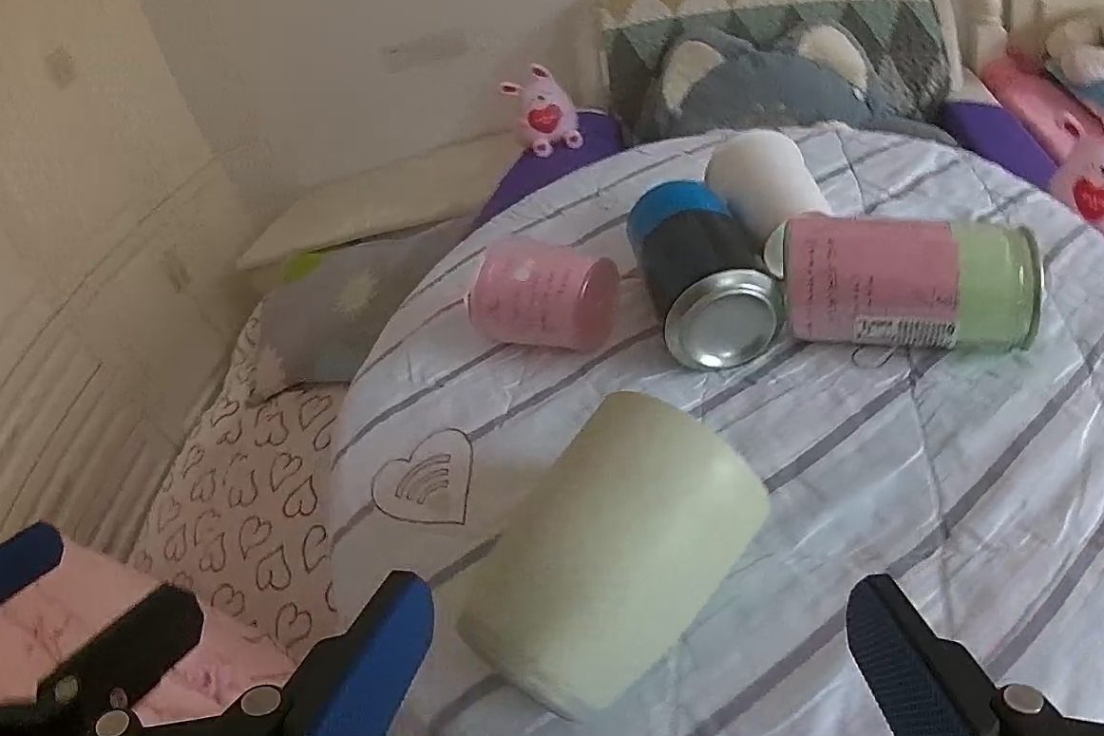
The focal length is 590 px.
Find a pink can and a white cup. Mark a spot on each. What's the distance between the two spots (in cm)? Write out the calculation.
Pink can: pixel (543, 294), depth ≈ 30.8 cm
White cup: pixel (612, 556), depth ≈ 17.9 cm
Gap in the image plane ≈ 11.8 cm
Depth gap = 30.8 - 17.9 = 12.9 cm
Straight-line distance = sqrt(gap in the image plane^2 + depth gap^2) = sqrt(11.8^2 + 12.9^2) = 17.5 cm
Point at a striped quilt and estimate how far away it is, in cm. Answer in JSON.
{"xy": [1035, 496], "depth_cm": 21.2}
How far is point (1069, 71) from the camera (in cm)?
72.1
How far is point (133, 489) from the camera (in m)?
1.254
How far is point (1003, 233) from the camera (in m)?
0.241
